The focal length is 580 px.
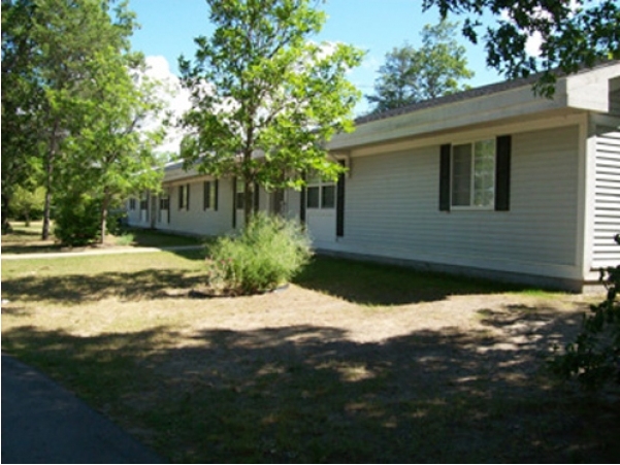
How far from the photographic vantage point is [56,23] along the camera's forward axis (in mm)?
22969

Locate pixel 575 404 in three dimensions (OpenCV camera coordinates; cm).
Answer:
(211, 137, 459)

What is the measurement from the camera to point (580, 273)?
9.54 m

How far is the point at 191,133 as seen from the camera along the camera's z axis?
1146cm

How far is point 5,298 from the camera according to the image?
10547 mm

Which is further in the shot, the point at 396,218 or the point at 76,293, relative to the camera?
the point at 396,218

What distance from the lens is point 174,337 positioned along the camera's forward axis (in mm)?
7301

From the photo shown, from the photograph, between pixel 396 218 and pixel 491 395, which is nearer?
pixel 491 395

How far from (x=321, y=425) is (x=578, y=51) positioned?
3.99 meters

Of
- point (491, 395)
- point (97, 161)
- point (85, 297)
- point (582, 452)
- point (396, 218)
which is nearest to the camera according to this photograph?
point (582, 452)

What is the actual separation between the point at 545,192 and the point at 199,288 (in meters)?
6.61

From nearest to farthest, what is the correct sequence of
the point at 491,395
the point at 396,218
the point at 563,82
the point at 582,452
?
the point at 582,452
the point at 491,395
the point at 563,82
the point at 396,218

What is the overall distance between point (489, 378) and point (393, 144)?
9544mm

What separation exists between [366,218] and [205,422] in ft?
36.9

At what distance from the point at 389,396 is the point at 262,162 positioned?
7.66 meters

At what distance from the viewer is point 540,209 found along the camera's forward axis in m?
10.4

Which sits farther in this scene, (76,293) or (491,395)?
(76,293)

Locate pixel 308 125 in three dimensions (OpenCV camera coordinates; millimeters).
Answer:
(-20, -2083, 11164)

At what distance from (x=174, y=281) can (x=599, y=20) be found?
9373mm

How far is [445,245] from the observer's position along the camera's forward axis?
41.2 ft

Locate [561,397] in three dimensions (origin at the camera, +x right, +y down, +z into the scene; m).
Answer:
(2.08, 1.37, 4.76)

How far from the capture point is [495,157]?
11.2 meters

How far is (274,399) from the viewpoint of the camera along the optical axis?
16.0ft
